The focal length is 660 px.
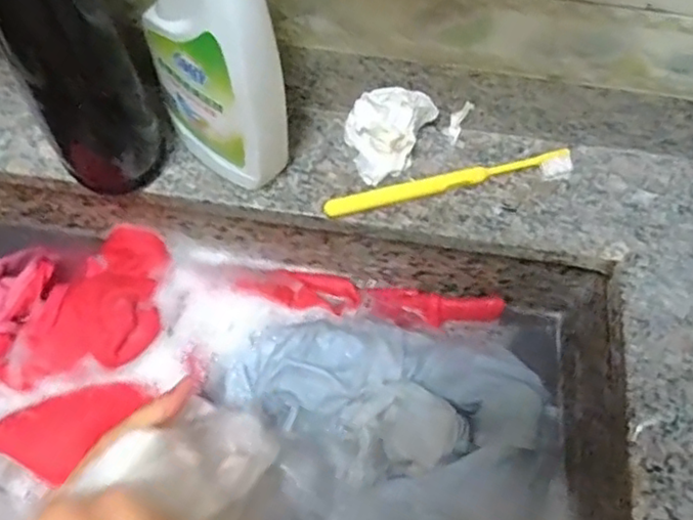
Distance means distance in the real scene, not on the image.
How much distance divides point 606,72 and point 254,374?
0.318 metres

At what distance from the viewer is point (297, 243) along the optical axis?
509 millimetres

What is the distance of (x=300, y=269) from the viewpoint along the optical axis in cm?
54.8

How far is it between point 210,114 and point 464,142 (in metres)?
0.187

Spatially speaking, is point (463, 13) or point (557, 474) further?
point (557, 474)

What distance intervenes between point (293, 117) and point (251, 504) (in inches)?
10.52

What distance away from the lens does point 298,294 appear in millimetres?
524

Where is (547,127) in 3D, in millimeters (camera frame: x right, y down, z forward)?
(144, -95, 474)

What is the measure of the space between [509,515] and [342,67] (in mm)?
330

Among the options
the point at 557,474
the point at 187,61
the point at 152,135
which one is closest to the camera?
the point at 187,61

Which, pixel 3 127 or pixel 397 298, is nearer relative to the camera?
pixel 3 127

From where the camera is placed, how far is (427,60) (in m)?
0.430

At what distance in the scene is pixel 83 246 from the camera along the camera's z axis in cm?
55.3

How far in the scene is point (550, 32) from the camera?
0.401m

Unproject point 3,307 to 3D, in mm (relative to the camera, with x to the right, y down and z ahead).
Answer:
(-261, 36, 502)

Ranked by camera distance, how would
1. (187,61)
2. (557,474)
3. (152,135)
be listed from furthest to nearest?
(557,474) → (152,135) → (187,61)

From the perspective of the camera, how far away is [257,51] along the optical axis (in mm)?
353

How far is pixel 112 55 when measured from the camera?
387 mm

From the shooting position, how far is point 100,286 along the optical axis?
1.639 feet

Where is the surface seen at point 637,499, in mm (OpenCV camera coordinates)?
(166, 136, 378)

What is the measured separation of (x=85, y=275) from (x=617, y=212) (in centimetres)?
39.4

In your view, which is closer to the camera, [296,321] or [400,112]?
[400,112]

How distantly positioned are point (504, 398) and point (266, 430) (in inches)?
6.90
